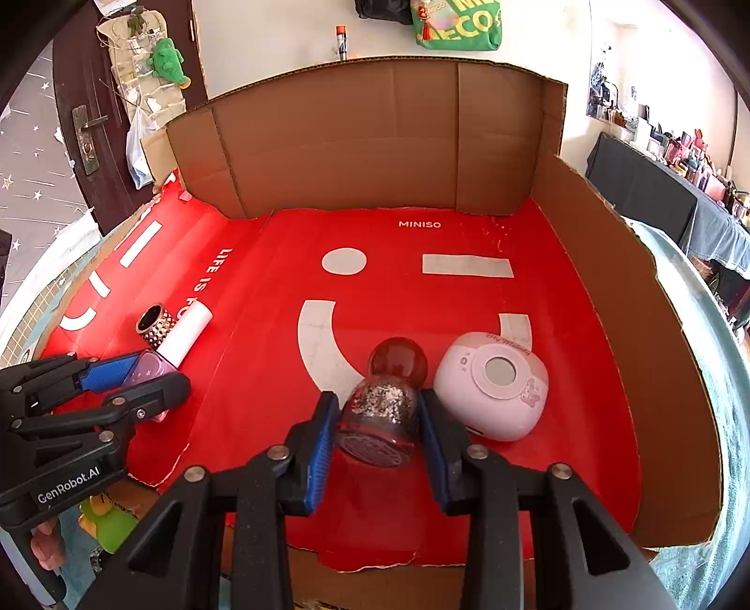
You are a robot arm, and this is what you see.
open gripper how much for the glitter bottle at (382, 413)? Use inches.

Around 1.0 inches across.

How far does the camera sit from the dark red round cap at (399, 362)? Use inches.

Close to 4.7 inches.

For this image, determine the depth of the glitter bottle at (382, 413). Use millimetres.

Depth: 98 millimetres.

